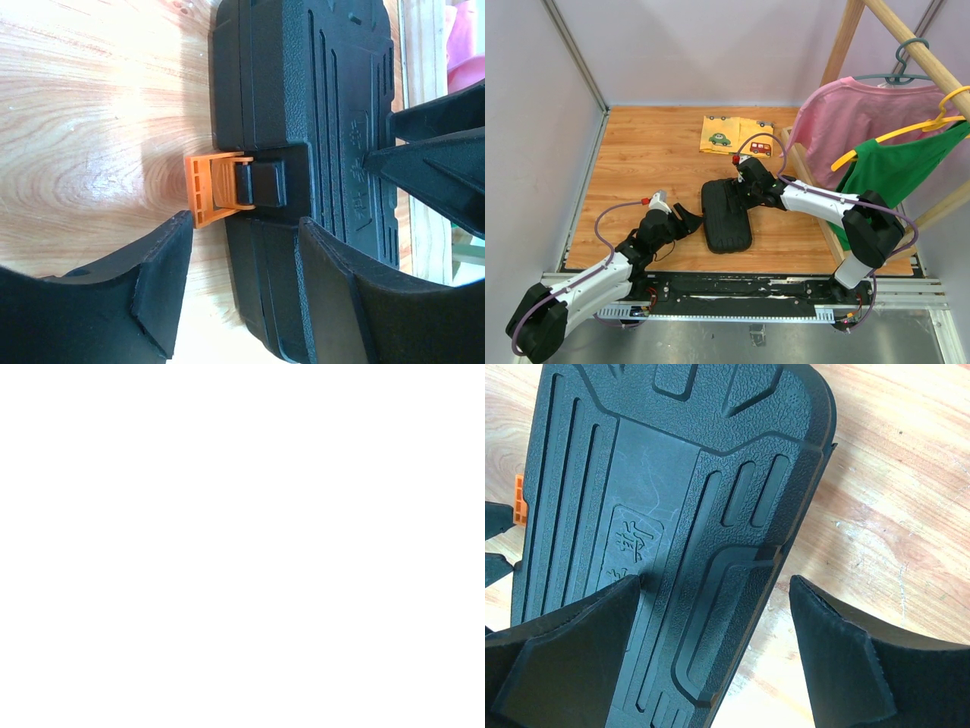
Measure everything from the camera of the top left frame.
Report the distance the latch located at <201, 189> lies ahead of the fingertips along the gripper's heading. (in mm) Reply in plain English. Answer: 12 mm ahead.
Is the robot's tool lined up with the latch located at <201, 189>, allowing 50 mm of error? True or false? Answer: true
